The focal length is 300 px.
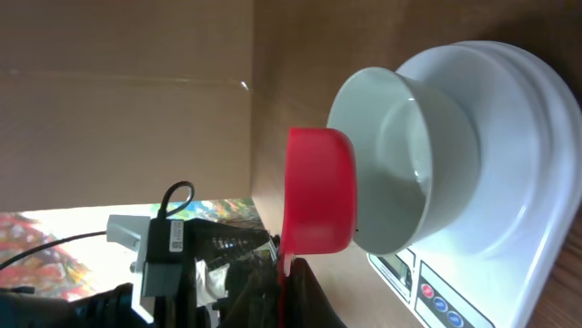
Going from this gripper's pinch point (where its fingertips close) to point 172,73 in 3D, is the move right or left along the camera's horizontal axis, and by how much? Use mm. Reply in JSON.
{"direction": "left", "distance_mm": 347}

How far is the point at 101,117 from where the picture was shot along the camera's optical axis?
86.6 centimetres

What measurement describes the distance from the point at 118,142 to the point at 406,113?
92.4cm

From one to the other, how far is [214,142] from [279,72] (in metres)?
0.434

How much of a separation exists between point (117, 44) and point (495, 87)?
923mm

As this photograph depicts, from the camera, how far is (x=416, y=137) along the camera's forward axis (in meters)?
0.211

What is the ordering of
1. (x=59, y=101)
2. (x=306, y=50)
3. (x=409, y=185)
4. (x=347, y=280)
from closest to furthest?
1. (x=409, y=185)
2. (x=347, y=280)
3. (x=306, y=50)
4. (x=59, y=101)

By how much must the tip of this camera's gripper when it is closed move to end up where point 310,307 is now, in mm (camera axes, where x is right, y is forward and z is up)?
(5, -33, 5)

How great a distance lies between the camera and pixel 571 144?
140 millimetres

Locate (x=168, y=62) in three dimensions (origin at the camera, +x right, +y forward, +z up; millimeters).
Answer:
(-353, 865, 297)

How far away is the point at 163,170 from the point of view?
3.236ft

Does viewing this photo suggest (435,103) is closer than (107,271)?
Yes

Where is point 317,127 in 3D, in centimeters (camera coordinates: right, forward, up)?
(4.7, 47.7, 5.8)

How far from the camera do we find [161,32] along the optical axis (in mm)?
830

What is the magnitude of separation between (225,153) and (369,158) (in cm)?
82.8

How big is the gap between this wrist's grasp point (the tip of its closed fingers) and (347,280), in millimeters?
347

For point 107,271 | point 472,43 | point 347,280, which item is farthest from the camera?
point 107,271

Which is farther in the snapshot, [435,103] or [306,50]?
[306,50]

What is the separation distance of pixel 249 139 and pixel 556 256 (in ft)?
3.039

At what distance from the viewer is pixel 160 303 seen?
0.740ft

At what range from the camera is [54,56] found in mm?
779

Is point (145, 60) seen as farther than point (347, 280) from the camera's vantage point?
Yes

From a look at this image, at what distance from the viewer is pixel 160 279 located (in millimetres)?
200

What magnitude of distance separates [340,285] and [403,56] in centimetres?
32.0

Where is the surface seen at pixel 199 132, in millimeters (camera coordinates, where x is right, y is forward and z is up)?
(-292, 971, 101)

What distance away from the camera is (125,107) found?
0.877 meters

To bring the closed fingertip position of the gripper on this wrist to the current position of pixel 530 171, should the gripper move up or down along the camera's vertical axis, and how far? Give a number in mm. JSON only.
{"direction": "up", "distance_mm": 31}
